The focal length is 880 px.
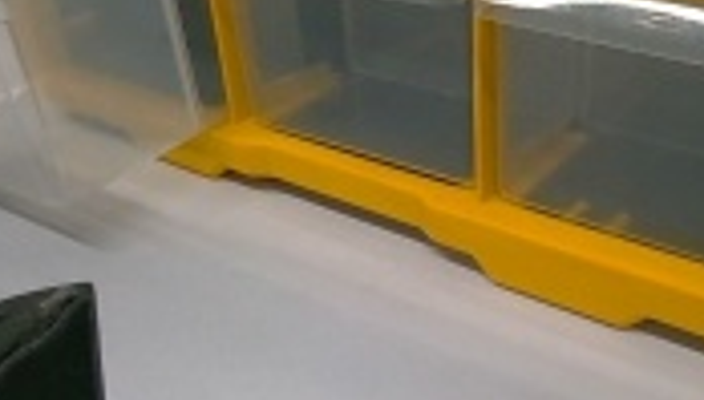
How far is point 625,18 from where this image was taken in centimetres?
22.8

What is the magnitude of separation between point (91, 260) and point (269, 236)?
66mm

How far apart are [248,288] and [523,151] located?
0.107 meters

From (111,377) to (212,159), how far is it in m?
0.121

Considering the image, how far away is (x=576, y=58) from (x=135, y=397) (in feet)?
0.543

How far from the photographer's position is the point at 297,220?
1.138ft

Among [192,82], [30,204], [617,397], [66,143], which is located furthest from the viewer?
[30,204]

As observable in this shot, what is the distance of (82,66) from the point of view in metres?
0.315

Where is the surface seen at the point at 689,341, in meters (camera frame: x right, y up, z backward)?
(0.105, -0.044, -0.262)

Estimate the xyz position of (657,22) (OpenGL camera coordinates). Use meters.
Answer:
(0.079, 0.046, -0.222)

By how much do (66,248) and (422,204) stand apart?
0.457ft

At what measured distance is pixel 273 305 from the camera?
0.300 meters

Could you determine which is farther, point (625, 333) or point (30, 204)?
point (30, 204)

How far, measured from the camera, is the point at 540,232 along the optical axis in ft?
0.918

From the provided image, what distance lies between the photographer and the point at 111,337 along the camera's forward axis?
29.5 centimetres

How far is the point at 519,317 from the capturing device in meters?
0.280

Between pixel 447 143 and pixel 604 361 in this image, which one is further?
pixel 447 143

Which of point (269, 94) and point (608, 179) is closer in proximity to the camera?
point (608, 179)

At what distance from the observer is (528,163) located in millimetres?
284

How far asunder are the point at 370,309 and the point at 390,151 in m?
0.063

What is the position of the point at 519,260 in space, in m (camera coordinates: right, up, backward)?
(0.056, -0.020, -0.284)

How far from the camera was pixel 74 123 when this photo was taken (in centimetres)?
31.9

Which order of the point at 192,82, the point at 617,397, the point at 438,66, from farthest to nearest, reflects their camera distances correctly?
the point at 192,82, the point at 438,66, the point at 617,397
